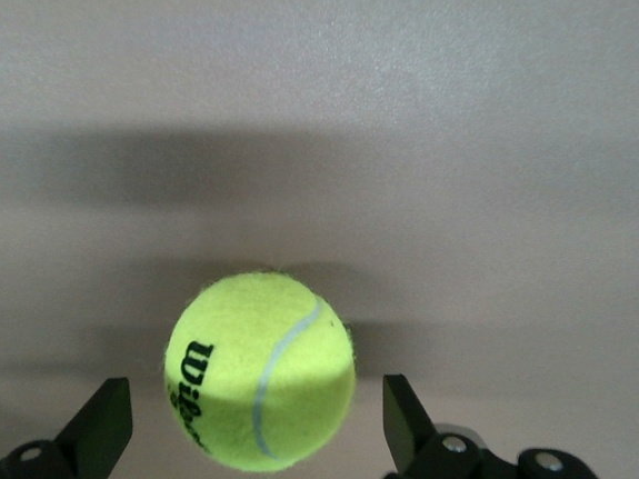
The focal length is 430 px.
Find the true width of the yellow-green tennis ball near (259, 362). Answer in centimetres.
About 6.4cm.
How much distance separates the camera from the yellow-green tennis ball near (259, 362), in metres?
About 0.127m.
